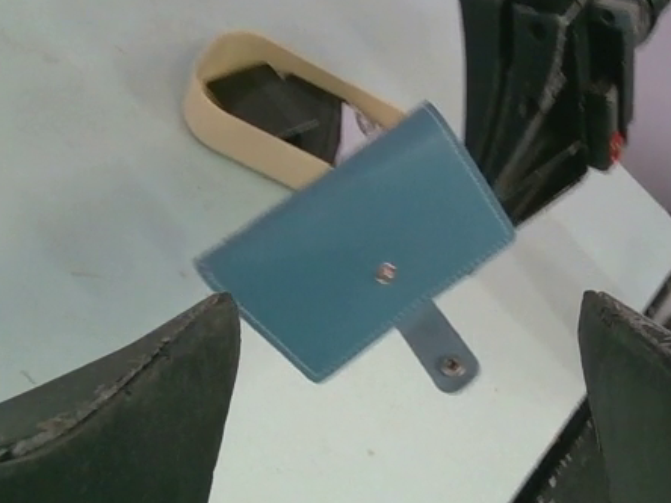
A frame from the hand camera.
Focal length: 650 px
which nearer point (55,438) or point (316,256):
point (55,438)
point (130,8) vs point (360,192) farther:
point (130,8)
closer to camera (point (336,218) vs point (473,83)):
point (336,218)
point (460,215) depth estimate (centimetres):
24.2
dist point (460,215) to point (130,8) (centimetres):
40.1
